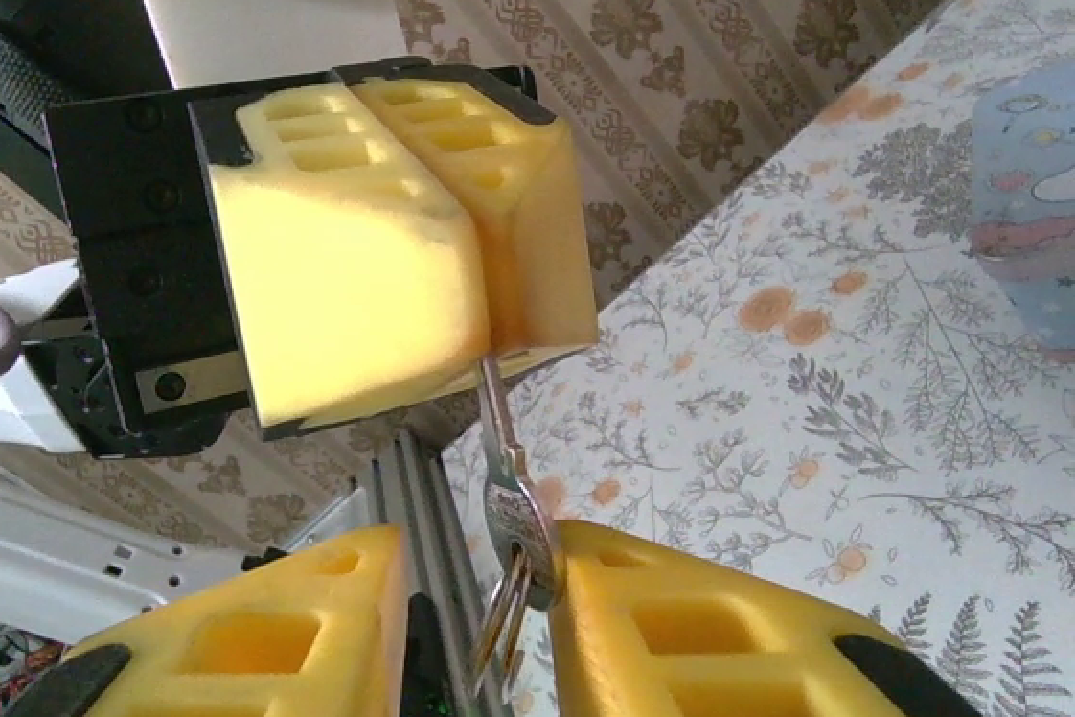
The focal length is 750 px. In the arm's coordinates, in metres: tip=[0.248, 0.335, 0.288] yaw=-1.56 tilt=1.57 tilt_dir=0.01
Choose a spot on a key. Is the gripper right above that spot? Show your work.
Key: at (520, 524)
Where the gripper would land: below the picture
Error right in the picture ≈ 0.010 m
Error up in the picture ≈ -0.004 m
Picture right, in the arm's axes = (cos(yaw), sin(yaw)) = (cos(-1.56), sin(-1.56)) = (0.011, -1.000)
Picture up, in the arm's axes = (-sin(yaw), cos(yaw)) = (1.000, 0.011)
Move = error right · picture right + error up · picture up = 0.010 · (0.011, -1.000) + (-0.004) · (1.000, 0.011) = (-0.004, -0.010) m
Target = tip + move = (0.248, 0.335) + (-0.004, -0.010) = (0.244, 0.325) m
Distance to move = √((-0.004)² + (-0.010)²) = 0.011 m
Lined up (within 0.02 m)? 0.011 < 0.02, so yes
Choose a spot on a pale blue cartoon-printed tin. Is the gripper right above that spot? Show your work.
Pale blue cartoon-printed tin: at (1026, 115)
Where the gripper would land: below the picture
Error right in the picture ≈ 0.200 m
Error up in the picture ≈ 0.284 m
Picture right, in the arm's axes = (cos(yaw), sin(yaw)) = (cos(-1.56), sin(-1.56)) = (0.011, -1.000)
Picture up, in the arm's axes = (-sin(yaw), cos(yaw)) = (1.000, 0.011)
Move = error right · picture right + error up · picture up = 0.200 · (0.011, -1.000) + 0.284 · (1.000, 0.011) = (0.286, -0.197) m
Target = tip + move = (0.248, 0.335) + (0.286, -0.197) = (0.534, 0.138) m
Distance to move = √(0.286² + (-0.197)²) = 0.347 m
Lined up (within 0.02 m)? 0.347 ≥ 0.02, so no
